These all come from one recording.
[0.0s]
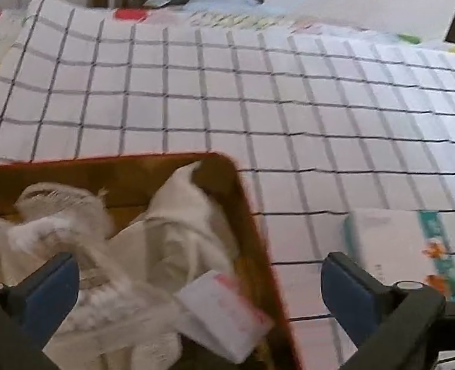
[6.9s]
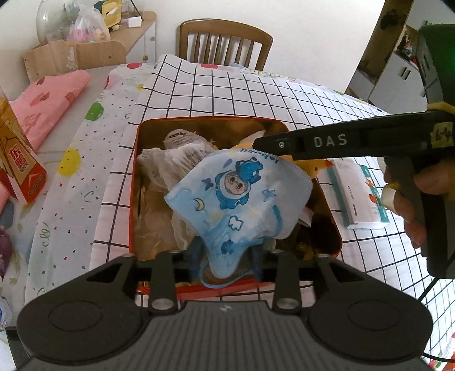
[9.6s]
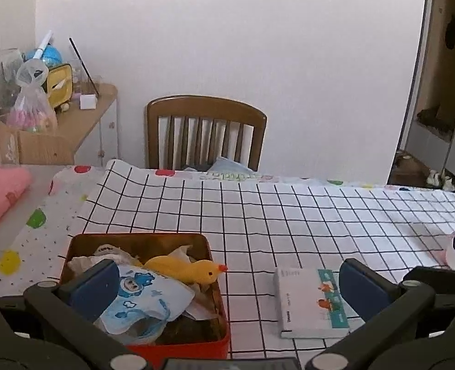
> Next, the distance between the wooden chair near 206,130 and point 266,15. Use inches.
20.1
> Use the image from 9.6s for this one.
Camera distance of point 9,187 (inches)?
22.1
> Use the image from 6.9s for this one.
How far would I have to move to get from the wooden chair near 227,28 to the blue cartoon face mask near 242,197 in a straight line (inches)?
39.5
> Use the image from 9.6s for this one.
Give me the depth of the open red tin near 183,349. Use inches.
11.6
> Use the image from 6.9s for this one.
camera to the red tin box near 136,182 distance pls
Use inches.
7.4
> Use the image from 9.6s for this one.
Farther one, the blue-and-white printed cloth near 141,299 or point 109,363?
blue-and-white printed cloth near 141,299
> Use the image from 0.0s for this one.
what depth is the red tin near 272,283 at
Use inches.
10.5
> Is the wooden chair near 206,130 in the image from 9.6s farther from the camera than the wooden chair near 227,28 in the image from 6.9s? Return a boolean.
true
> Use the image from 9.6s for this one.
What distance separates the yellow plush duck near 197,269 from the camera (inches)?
14.8
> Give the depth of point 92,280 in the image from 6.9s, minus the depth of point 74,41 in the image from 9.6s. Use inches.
-42.5
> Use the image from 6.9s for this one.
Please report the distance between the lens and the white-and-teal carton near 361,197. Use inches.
10.4
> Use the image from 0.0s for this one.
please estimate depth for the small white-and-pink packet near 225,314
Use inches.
9.8
